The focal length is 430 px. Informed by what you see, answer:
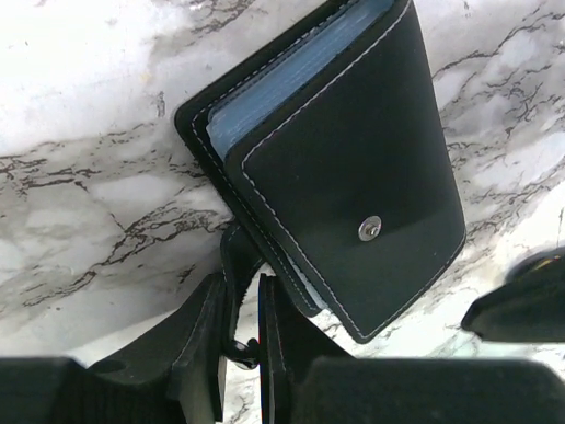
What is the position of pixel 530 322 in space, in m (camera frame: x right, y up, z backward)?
(0.065, -0.029, -0.113)

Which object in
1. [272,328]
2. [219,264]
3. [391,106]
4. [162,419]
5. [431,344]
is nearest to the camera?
[162,419]

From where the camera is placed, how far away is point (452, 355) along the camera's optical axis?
0.28 metres

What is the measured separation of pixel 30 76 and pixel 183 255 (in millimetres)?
67

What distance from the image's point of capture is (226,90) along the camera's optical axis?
0.12 meters

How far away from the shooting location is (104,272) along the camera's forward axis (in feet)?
0.42

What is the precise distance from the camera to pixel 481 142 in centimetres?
19.2

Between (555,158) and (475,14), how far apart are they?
0.358 feet

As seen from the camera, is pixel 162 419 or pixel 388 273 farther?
pixel 388 273

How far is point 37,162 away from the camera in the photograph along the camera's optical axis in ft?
0.35

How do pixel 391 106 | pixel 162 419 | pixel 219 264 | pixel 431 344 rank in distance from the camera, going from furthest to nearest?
pixel 431 344 → pixel 219 264 → pixel 391 106 → pixel 162 419

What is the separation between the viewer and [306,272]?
134mm

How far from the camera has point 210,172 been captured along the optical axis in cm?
12.5

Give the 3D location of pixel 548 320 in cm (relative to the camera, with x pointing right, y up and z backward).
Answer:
(6.9, -2.8, -11.2)

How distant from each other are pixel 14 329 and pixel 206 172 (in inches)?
2.86

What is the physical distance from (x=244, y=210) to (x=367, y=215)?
0.04 metres

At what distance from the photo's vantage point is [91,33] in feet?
0.33

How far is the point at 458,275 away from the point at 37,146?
0.20m

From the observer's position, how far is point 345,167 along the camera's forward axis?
12.3 cm

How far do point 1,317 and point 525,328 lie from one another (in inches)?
5.69

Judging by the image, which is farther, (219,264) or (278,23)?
(219,264)

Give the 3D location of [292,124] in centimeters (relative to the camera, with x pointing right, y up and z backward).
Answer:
(0.3, 2.2, -10.9)

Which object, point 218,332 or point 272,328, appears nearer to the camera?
point 272,328
